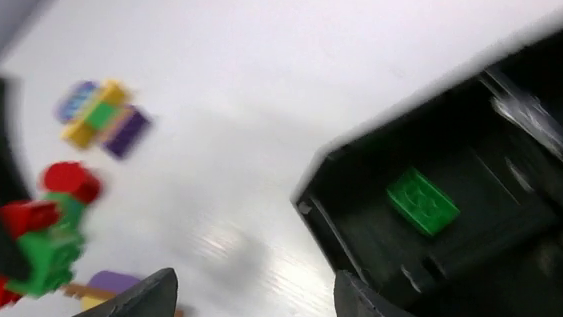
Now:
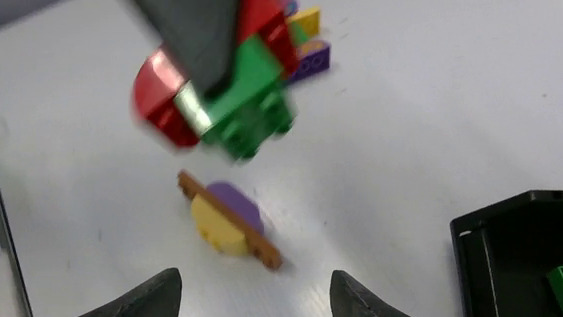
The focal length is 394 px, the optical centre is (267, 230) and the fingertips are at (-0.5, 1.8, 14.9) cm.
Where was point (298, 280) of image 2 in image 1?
out of view
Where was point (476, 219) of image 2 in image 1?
[309, 196]
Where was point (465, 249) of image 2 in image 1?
[313, 224]
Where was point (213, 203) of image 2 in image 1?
[98, 295]
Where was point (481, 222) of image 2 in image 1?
[312, 197]
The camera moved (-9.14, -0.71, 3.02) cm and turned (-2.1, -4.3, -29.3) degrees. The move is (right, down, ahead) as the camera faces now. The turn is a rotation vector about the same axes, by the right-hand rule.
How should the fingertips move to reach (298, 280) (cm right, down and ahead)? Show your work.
In image 1: out of view, so can't triangulate
Depth ≈ 34.8 cm
Right of the camera = (x − centre x) × depth / focal length = (298 − 267) × 34.8 / 394 = 2.7 cm
Down from the camera = (y − centre y) × depth / focal length = (280 − 230) × 34.8 / 394 = 4.4 cm
From the fingertips = (right, down, depth) − fingertips = (2.7, 4.4, 34.8) − (-0.5, 1.8, 14.9) = (3.2, 2.6, 19.9) cm
Between the fingers? no
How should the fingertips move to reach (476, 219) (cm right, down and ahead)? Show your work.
In image 1: (309, 196)
Lens distortion: small
Corrected for the turn = (309, 196) rotated by (2.1, 4.3, 29.3) degrees = (353, 214)
Shift in x = 353 − 476 = -123 px
Pixels from centre = 353 − 267 = 86 px
Depth = (focal length × move right − pixels from centre × move ahead) / shift = (394 × (-9.14) − 86 × 3.02) / (-123) = (-3601.16 − 259.72) / (-123) = -3860.88 / (-123) = 31.4 cm
Right of the camera = (x − centre x) × depth / focal length = (476 − 267) × 31.4 / 394 = 16.7 cm
Down from the camera = (y − centre y) × depth / focal length = (219 − 230) × 31.4 / 394 = -0.9 cm
From the fingertips = (right, down, depth) − fingertips = (16.7, -0.9, 31.4) − (-0.5, 1.8, 14.9) = (17.2, -2.7, 16.5) cm
Between the fingers? no
